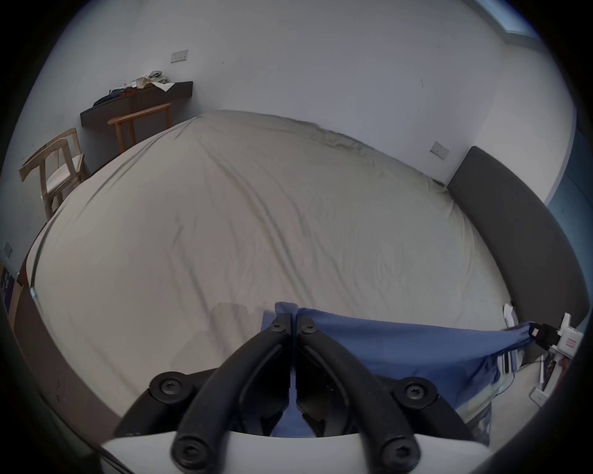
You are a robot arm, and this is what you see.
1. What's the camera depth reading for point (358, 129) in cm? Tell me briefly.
Looks like 105.4 centimeters.
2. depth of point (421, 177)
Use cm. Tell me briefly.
Roughly 102.3 centimeters.
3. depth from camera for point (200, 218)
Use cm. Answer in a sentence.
I'd estimate 31.8 centimeters.
